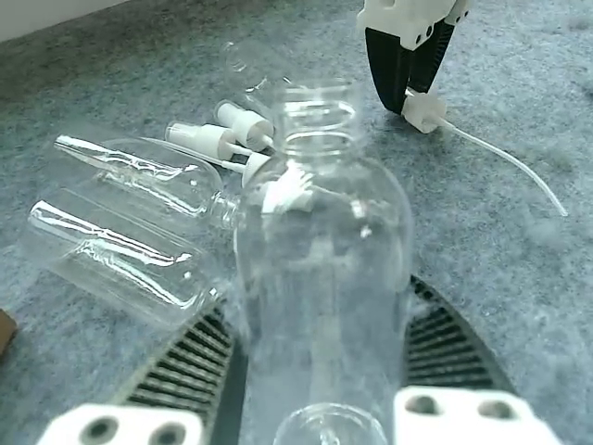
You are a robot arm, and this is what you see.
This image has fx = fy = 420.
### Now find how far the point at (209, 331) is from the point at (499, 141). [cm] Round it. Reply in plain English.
distance from the point at (499, 141) to the point at (209, 331) is roughly 25 cm

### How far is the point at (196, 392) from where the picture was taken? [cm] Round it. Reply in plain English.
The z-distance from the camera to the point at (196, 392) is 9 cm.

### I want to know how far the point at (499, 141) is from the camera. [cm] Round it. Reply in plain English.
From where the picture was taken, the point at (499, 141) is about 28 cm away.

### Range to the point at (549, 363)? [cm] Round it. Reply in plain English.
The camera is separated from the point at (549, 363) by 19 cm.

